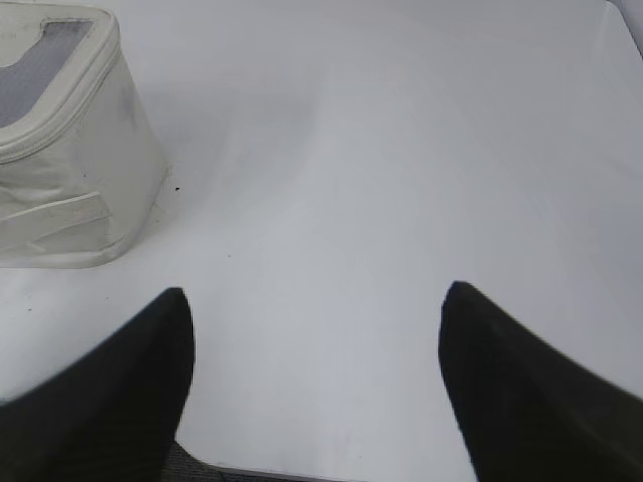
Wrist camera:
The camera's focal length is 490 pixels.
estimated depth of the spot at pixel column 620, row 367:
34.6 cm
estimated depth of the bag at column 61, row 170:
32.1 cm
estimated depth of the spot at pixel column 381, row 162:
46.4 cm
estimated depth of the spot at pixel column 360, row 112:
50.4 cm
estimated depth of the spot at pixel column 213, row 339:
36.6 cm
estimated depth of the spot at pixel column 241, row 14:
61.3 cm
